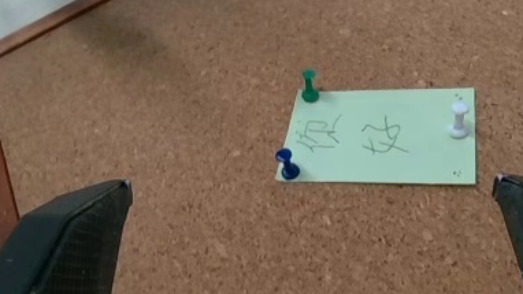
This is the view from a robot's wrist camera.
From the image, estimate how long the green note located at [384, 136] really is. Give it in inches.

3 in

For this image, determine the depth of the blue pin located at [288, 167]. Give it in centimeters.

21 cm

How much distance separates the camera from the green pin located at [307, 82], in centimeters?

24 cm

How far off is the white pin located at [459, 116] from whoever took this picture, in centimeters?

20 cm

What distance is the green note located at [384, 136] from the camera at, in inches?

9 in

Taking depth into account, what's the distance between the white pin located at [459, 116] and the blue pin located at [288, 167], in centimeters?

7 cm

